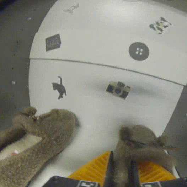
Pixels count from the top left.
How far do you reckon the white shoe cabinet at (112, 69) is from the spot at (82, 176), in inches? That's roughly 7.4 inches.
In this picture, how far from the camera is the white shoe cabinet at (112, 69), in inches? Roughly 8.1 inches.
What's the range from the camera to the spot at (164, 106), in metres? About 0.202 metres.
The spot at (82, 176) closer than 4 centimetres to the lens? No
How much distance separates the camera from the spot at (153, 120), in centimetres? Around 21.5 centimetres.
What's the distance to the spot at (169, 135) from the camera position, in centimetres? Close to 18.8 centimetres.
